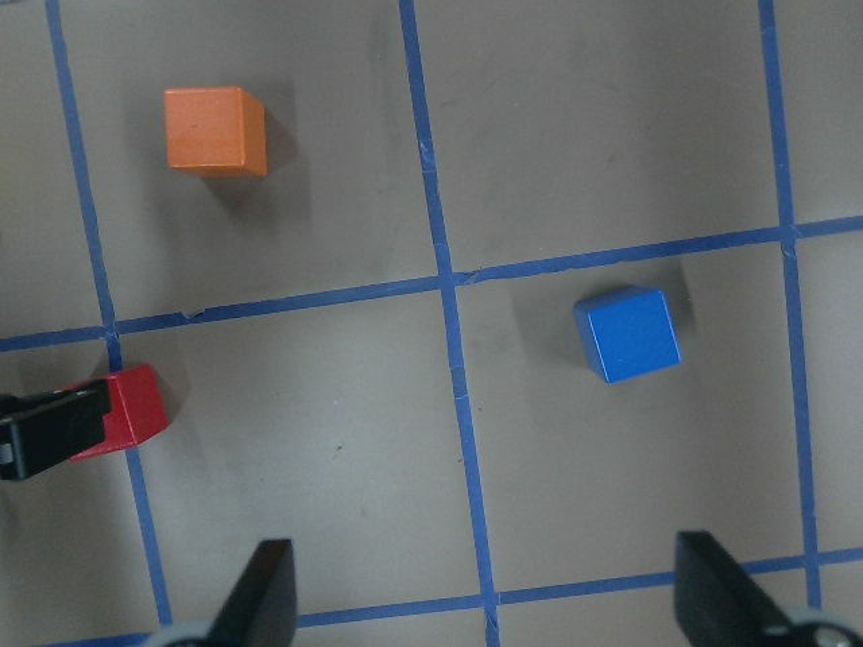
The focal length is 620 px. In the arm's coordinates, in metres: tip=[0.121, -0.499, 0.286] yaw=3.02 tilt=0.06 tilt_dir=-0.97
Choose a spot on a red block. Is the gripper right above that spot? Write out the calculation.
Red block: at (136, 418)
Going straight down, the gripper lands at: (469, 385)
Gap right in the image: about -0.222 m
Gap up in the image: about -0.014 m
Image right, in the arm's axes = (cos(yaw), sin(yaw)) = (cos(3.02), sin(3.02)) = (-0.993, 0.121)
Image up, in the arm's axes = (-sin(yaw), cos(yaw)) = (-0.121, -0.993)
Move = gap right * image right + gap up * image up = -0.222 * (-0.993, 0.121) + (-0.014) * (-0.121, -0.993) = (0.222, -0.013) m
Goal = tip + move = (0.121, -0.499) + (0.222, -0.013) = (0.343, -0.512) m
Length of the move = sqrt(0.222^2 + (-0.013)^2) = 0.222 m
Lined up (within 0.02 m)? 0.222 >= 0.02, so no
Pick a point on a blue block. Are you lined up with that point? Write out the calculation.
Blue block: at (625, 324)
Going straight down, the gripper lands at: (469, 385)
Gap right in the image: about 0.098 m
Gap up in the image: about 0.045 m
Image right, in the arm's axes = (cos(yaw), sin(yaw)) = (cos(3.02), sin(3.02)) = (-0.993, 0.121)
Image up, in the arm's axes = (-sin(yaw), cos(yaw)) = (-0.121, -0.993)
Move = gap right * image right + gap up * image up = 0.098 * (-0.993, 0.121) + 0.045 * (-0.121, -0.993) = (-0.103, -0.033) m
Goal = tip + move = (0.121, -0.499) + (-0.103, -0.033) = (0.018, -0.532) m
Length of the move = sqrt((-0.103)^2 + (-0.033)^2) = 0.108 m
Lined up (within 0.02 m)? 0.108 >= 0.02, so no
